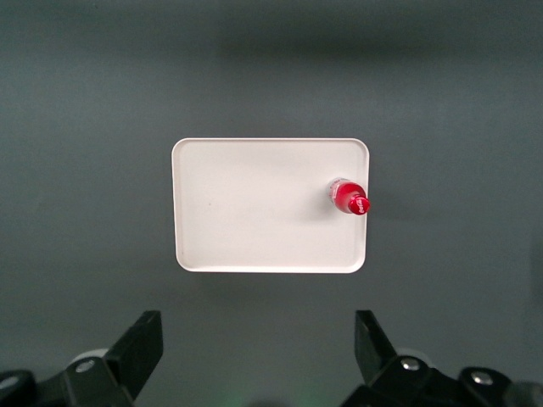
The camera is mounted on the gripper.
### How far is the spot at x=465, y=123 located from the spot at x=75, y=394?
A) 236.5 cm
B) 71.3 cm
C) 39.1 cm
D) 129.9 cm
B

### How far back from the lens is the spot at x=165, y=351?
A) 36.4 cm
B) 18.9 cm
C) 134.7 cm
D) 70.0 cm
D

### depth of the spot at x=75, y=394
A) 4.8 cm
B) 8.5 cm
B

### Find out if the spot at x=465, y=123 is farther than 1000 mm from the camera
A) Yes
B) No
B

